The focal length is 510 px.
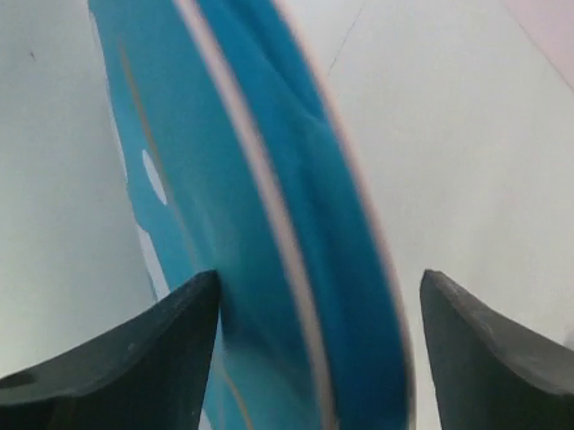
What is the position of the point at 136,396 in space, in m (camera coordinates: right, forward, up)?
(-0.025, 0.087, -0.031)

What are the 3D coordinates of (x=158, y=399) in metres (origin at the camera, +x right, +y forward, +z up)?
(-0.025, 0.098, -0.035)

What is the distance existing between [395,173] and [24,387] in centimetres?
36.9

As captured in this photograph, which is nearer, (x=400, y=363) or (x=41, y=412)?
(x=41, y=412)

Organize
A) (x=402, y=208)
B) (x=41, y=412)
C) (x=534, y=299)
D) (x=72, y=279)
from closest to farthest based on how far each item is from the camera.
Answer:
(x=41, y=412)
(x=72, y=279)
(x=402, y=208)
(x=534, y=299)

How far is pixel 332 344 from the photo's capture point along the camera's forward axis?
10.7 centimetres

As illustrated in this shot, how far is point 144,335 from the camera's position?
9.9cm

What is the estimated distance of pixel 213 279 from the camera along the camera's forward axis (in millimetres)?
144

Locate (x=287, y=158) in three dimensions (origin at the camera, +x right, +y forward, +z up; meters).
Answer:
(0.000, 0.105, 0.011)

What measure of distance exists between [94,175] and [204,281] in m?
0.182

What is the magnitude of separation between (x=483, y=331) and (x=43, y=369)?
0.254 feet

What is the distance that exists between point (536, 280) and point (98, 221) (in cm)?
49.3

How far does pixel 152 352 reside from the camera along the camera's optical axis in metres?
0.095

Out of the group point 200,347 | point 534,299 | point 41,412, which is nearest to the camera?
point 41,412

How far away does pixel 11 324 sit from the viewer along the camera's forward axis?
0.937 ft

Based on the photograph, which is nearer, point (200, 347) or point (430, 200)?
point (200, 347)

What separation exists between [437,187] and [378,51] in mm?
136

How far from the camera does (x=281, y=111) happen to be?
10.5 centimetres

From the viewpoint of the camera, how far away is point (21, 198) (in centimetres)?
27.5

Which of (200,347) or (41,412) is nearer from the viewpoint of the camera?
(41,412)

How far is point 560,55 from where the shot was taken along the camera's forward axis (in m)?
0.478

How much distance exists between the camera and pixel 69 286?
0.298 meters

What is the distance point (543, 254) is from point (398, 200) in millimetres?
261
